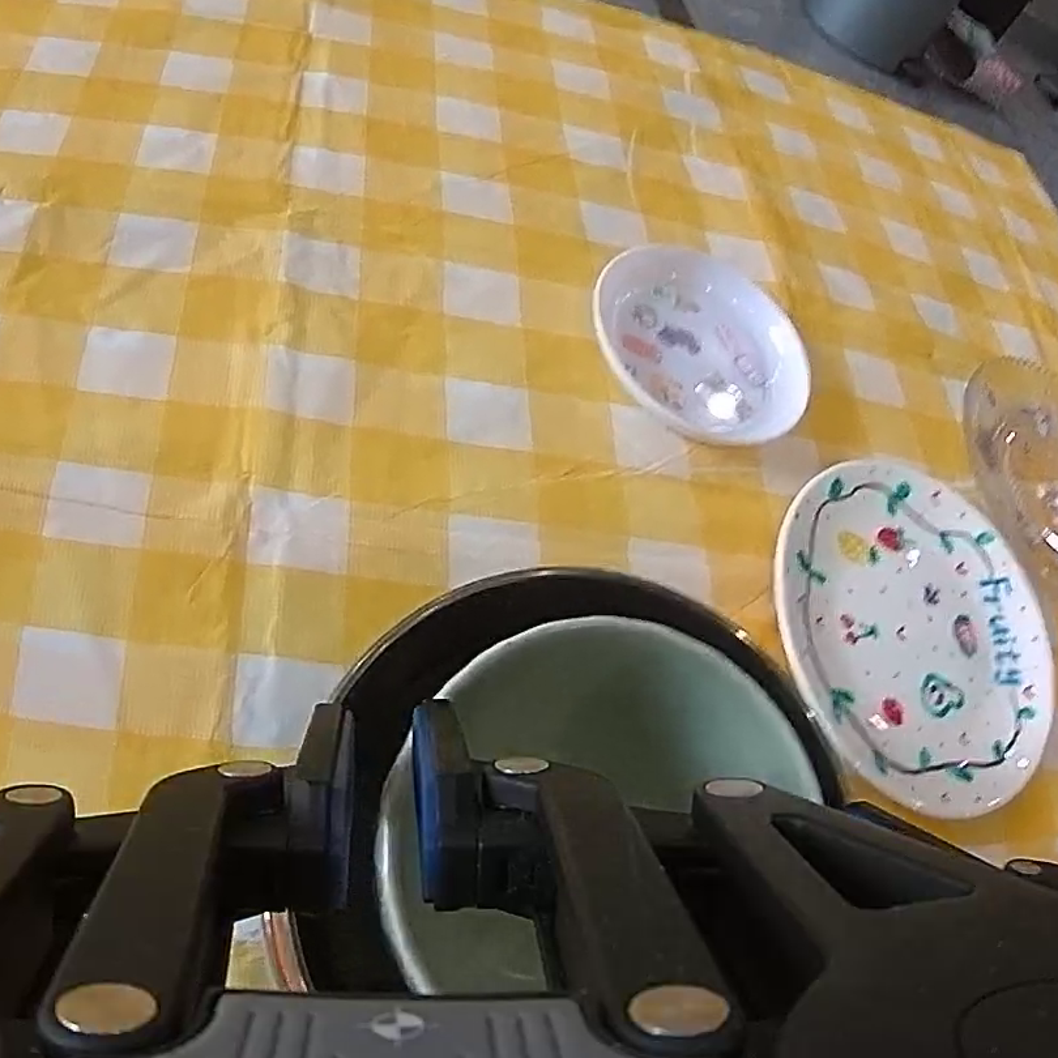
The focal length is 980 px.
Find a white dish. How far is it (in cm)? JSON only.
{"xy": [691, 337], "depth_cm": 36.4}
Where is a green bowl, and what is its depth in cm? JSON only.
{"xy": [634, 703], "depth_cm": 17.9}
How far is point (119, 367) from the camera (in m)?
0.300
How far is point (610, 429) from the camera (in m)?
0.334
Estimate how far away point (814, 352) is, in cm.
38.4
